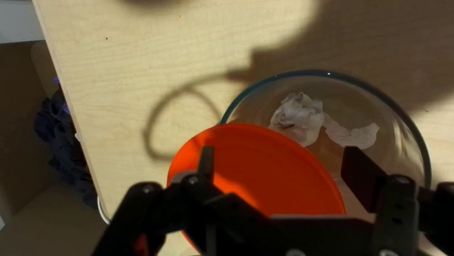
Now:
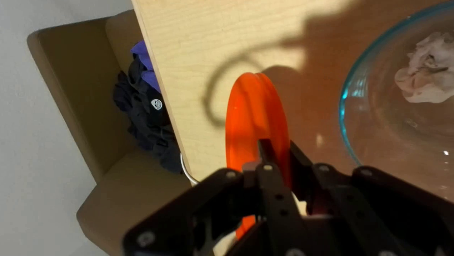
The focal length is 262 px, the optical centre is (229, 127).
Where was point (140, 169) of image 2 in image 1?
[60, 207]
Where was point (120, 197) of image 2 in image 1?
[31, 242]
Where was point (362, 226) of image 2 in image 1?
on the gripper
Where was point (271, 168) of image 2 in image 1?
on the gripper
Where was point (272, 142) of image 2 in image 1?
moved
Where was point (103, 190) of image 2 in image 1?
[11, 233]
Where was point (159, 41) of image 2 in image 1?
[73, 78]
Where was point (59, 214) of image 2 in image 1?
out of view
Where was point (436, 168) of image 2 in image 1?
hidden
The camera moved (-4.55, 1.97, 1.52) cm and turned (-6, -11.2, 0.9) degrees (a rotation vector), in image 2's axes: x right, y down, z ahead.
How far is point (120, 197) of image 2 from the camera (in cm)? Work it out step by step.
In image 1: (31, 242)
Lens distortion: small
With the camera's turn undone = (31, 242) rotated by (6, 11.2, -0.9) degrees = (109, 202)
Disparity in x = 109 - 120 = -11 px
Pixels from centre = 109 - 229 = -120 px
Depth = (focal length × move right - pixels from centre × move ahead) / disparity = (262 × (-4.55) - (-120) × 1.52) / (-11) = (-1192.1 - (-182.4)) / (-11) = -1009.7 / (-11) = 91.8 cm
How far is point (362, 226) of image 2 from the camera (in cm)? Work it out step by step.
In image 1: it moves with the camera, so can't triangulate
Depth by eye ≈ 8.1 cm
